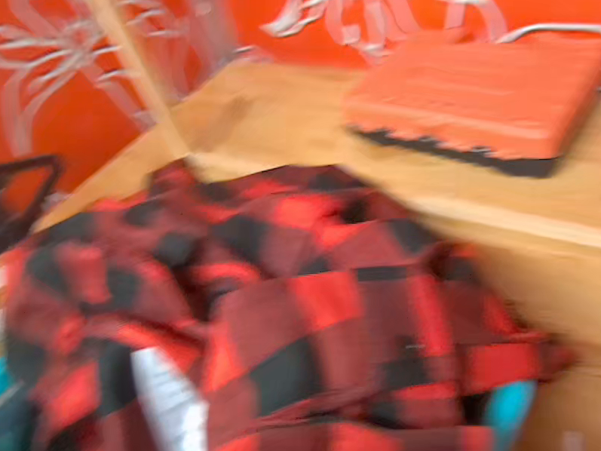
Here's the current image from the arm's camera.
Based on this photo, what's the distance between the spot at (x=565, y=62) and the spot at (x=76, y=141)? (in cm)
It comes to 71.6 cm.
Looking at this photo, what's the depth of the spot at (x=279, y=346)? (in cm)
I'd estimate 22.9 cm.
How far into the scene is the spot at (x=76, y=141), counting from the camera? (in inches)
Around 33.1 in.
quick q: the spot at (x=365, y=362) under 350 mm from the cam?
yes
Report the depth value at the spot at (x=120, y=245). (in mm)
The camera is 333 mm from the spot at (x=120, y=245).
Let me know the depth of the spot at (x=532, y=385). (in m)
It's roughly 0.265 m from the lens.
